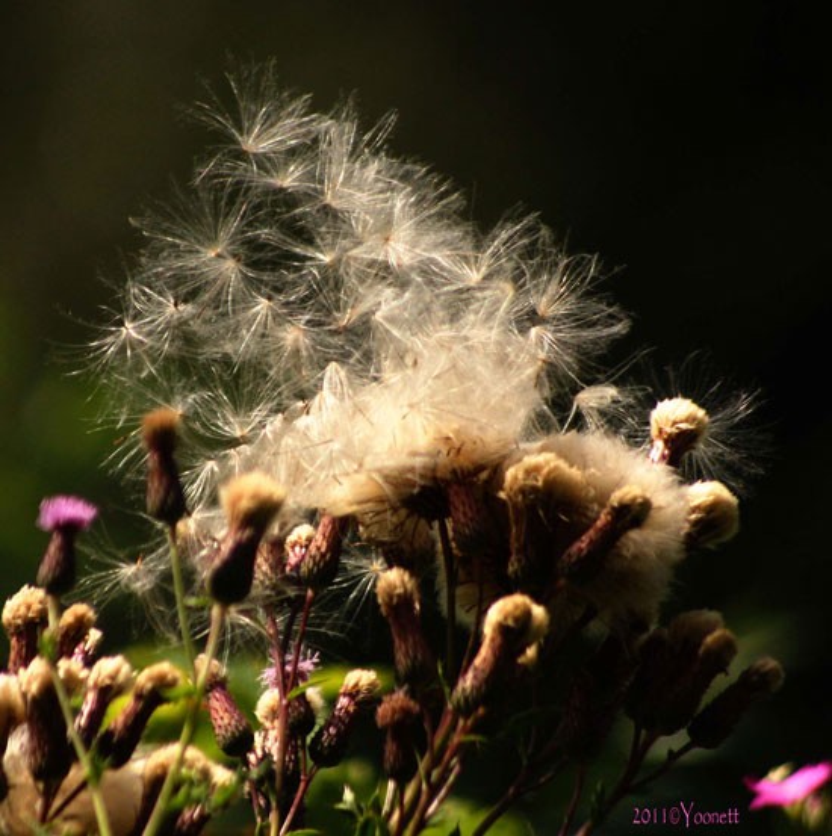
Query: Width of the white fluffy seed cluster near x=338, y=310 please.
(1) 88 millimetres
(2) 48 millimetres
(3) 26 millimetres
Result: 1
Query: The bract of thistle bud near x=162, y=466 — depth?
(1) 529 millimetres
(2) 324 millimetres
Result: 2
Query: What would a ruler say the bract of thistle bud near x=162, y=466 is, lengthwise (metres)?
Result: 0.018 metres.
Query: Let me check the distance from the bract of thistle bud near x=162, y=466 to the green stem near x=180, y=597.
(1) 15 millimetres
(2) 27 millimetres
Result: 2
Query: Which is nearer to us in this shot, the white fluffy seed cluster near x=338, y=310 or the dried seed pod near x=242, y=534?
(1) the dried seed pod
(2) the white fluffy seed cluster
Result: 1
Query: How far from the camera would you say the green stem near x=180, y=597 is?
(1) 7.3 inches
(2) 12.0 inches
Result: 2
